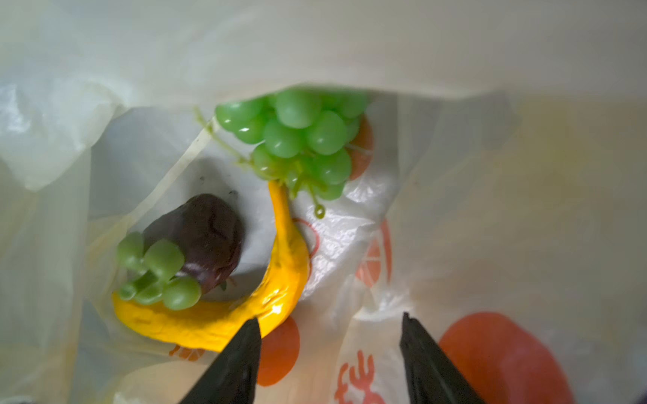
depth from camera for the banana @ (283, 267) I'd estimate 0.149 m.
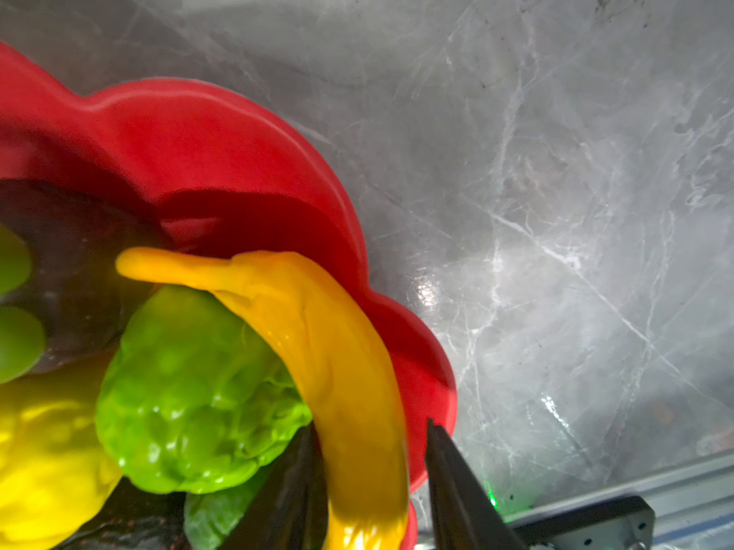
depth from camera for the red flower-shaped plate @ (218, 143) I'd estimate 0.088 m.
